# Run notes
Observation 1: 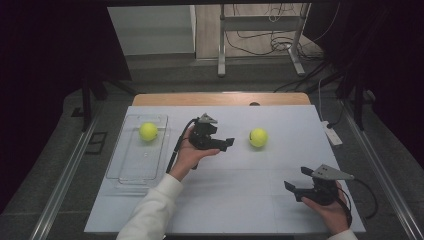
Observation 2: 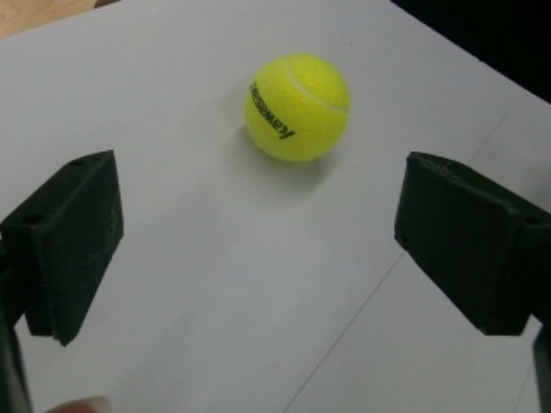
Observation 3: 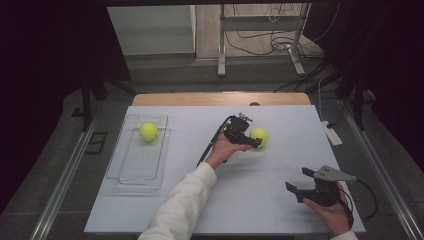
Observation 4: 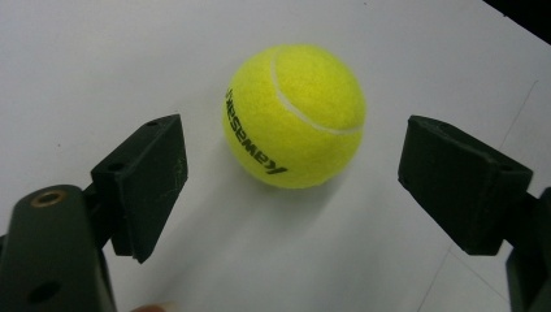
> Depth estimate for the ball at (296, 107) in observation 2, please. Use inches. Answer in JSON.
{"result_in": 8}
